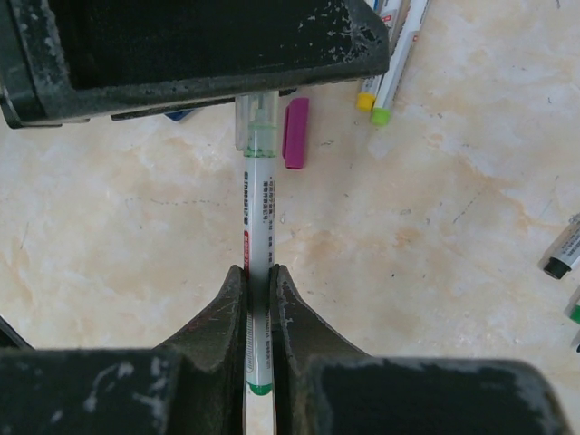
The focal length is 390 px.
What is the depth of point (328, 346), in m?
0.077
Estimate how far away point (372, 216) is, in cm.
22.7
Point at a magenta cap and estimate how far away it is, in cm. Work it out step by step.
Pixel: (296, 115)
Opposite edges: (292, 169), (297, 98)
Apparent span = sqrt((297 - 292)**2 + (169 - 98)**2) = 71 px
Physical span ~ 4.2 cm
Distance from the camera = focal length * physical span / apparent span = 390 * 4.2 / 71 = 23.1 cm
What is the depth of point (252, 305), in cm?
10.2
